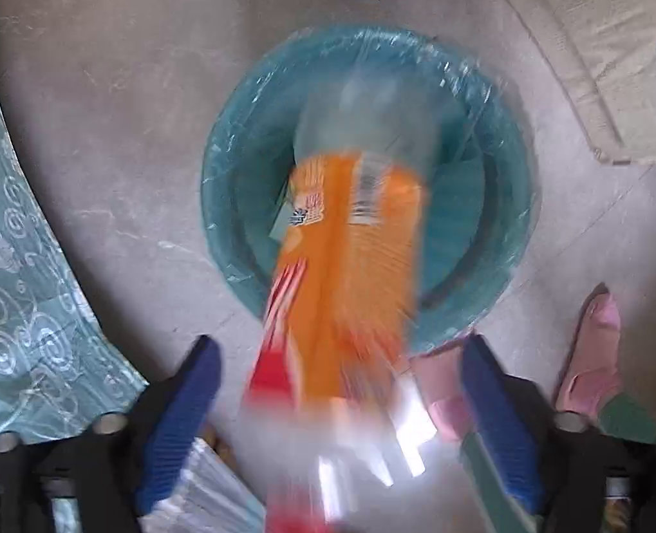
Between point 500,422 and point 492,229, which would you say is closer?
point 500,422

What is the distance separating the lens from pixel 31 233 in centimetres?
34.3

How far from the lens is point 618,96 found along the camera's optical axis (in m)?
0.396

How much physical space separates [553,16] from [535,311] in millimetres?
459

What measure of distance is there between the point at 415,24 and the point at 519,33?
0.178 m

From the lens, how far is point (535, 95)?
50.8 centimetres

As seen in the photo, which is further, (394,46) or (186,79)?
(186,79)

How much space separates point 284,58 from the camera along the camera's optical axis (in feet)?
0.785

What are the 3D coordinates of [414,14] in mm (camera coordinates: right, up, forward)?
(123, 361, 474)

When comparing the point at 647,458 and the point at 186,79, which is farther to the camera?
the point at 186,79

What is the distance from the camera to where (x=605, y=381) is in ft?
1.702

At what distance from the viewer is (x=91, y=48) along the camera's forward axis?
443 mm

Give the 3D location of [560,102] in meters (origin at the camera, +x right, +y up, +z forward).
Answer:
(0.371, 0.260, 0.513)

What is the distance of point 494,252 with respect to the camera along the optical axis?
0.288 m

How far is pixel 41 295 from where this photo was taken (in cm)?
32.0

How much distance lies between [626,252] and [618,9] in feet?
1.463

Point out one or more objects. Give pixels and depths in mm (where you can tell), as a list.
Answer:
- teal bin (506, 205): 285 mm
- plastic bottle (346, 284)

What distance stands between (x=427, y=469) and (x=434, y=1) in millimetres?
767
